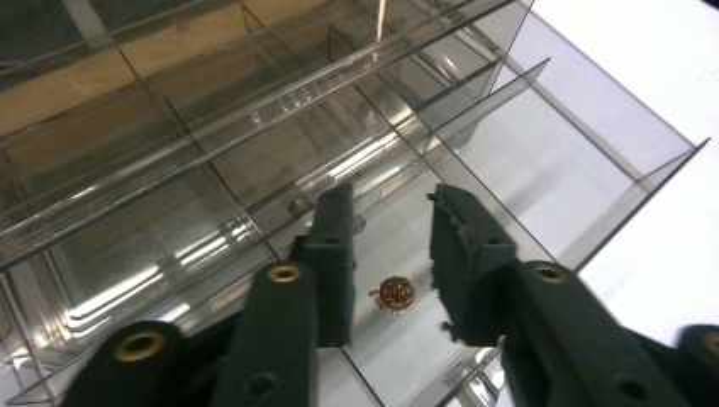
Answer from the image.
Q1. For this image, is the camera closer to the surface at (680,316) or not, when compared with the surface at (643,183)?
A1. No

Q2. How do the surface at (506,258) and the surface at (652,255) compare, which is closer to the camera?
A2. The surface at (506,258)

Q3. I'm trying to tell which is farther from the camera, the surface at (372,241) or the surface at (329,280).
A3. The surface at (372,241)

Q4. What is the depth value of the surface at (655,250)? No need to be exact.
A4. ~0.22 m

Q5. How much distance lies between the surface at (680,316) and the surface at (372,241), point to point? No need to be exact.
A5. ~0.17 m

